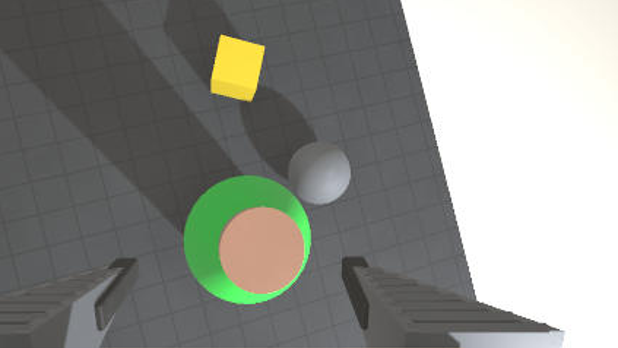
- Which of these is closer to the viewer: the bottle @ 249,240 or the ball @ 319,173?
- the bottle
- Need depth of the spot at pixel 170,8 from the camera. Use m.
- 0.261 m
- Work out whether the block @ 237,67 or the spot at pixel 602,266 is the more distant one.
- the spot at pixel 602,266
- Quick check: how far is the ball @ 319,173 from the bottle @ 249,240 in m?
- 0.118 m
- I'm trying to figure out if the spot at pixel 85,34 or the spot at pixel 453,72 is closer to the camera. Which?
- the spot at pixel 85,34
